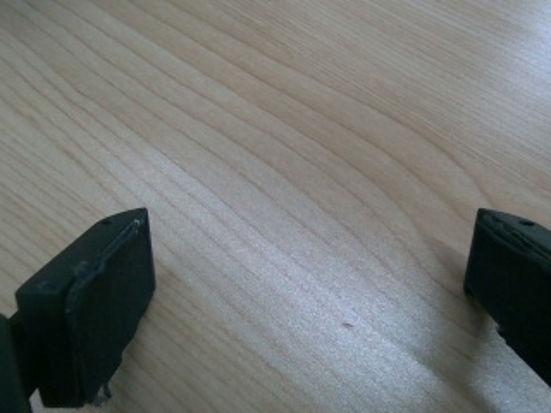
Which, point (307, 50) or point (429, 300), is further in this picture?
point (307, 50)

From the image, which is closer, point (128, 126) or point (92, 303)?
point (92, 303)

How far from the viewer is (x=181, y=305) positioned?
10.0cm

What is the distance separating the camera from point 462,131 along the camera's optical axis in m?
0.13

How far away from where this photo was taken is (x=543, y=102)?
131 millimetres

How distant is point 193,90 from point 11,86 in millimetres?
68

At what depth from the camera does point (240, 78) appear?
0.453 feet

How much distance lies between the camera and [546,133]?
125 millimetres

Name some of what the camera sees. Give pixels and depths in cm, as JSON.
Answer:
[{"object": "desk", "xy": [283, 147], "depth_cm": 12.3}]

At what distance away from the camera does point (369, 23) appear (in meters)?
0.15

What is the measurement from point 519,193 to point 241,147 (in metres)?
0.09

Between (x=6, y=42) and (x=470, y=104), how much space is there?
0.592 feet

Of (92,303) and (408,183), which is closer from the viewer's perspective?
(92,303)

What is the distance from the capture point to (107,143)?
12.5 centimetres

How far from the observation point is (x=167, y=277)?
10.3 cm

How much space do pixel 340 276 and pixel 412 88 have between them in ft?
0.25

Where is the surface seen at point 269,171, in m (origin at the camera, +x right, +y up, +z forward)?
(-0.002, 0.011, 0.119)

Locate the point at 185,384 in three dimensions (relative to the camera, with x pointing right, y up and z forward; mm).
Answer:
(-22, -43, 91)
